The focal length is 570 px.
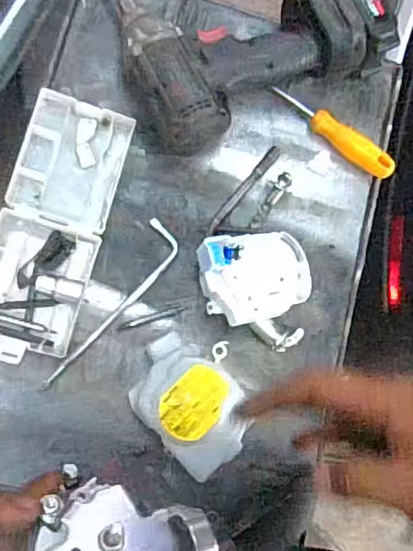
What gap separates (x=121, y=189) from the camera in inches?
20.59

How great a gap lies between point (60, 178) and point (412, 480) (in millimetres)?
375

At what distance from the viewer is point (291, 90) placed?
574 mm

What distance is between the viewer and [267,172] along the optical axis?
549 millimetres

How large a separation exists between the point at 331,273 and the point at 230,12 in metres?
0.272

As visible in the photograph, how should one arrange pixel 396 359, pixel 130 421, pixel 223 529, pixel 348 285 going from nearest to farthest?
pixel 223 529 < pixel 130 421 < pixel 348 285 < pixel 396 359

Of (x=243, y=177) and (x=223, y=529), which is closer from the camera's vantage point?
(x=223, y=529)

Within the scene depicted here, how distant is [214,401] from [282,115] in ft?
0.924

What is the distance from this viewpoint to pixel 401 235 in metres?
1.056

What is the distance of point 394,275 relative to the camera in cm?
107.6

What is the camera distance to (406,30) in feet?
3.729

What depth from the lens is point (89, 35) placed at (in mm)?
547

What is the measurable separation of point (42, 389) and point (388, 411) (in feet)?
0.964

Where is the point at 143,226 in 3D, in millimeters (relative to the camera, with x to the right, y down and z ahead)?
(-57, -44, 521)

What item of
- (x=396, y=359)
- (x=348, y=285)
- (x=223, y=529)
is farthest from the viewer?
(x=396, y=359)

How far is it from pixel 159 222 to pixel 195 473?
0.220 metres

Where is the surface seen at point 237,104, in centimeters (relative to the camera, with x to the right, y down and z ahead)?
(3.0, -16.2, 55.3)

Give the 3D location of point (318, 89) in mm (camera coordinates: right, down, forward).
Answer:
(110, -182, 570)

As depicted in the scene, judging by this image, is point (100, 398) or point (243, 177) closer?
point (100, 398)

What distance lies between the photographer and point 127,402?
1.603ft

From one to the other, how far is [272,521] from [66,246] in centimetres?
28.1

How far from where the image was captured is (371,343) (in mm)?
1133

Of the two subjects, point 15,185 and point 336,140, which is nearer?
point 15,185
